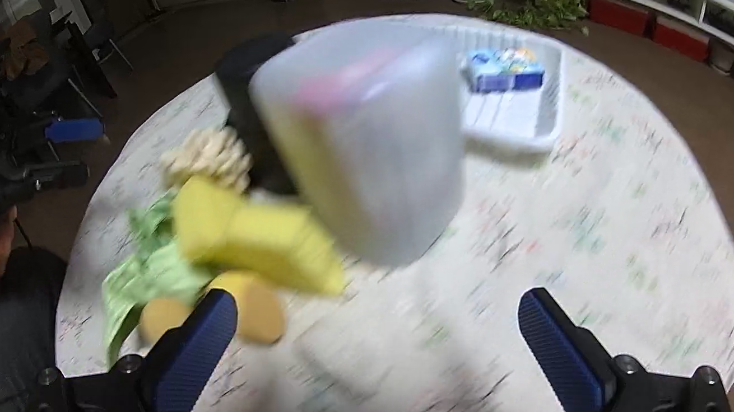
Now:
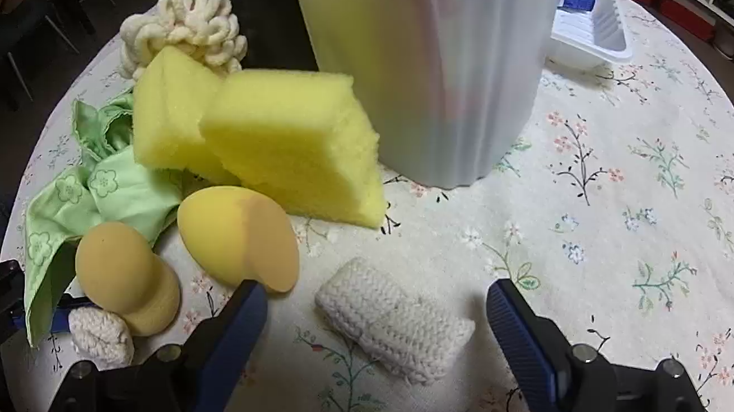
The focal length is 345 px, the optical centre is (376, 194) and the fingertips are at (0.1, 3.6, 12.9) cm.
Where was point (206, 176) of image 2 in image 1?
[226, 265]
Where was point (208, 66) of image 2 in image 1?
[222, 187]
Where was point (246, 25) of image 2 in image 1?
[250, 145]
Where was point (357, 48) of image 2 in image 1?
[313, 184]
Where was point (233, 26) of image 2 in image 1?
[238, 152]
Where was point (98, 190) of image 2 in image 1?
[153, 272]
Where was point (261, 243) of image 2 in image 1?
[261, 309]
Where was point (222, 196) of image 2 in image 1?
[237, 280]
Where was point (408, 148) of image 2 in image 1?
[360, 242]
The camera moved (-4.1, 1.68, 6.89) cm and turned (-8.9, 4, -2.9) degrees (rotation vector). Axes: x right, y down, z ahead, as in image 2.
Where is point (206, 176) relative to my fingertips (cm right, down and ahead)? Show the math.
Match in image 1: (226, 265)
Lens distortion: too large to triangulate
Estimated depth ≈ 13.9 cm
Right of the camera ≈ -7.5 cm
Down from the camera ≈ -0.8 cm
Offset = (right, down, depth) - fingertips = (-7.5, -0.8, 13.9) - (0.1, 3.6, 12.9) = (-7.6, -4.4, 1.0) cm
Between the fingers? no
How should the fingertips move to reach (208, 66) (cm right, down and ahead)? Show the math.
Match in image 1: (222, 187)
Lens distortion: too large to triangulate
Estimated depth ≈ 14.6 cm
Right of the camera ≈ -8.3 cm
Down from the camera ≈ -6.3 cm
Offset = (right, down, depth) - fingertips = (-8.3, -6.3, 14.6) - (0.1, 3.6, 12.9) = (-8.4, -9.9, 1.7) cm
Between the fingers? no
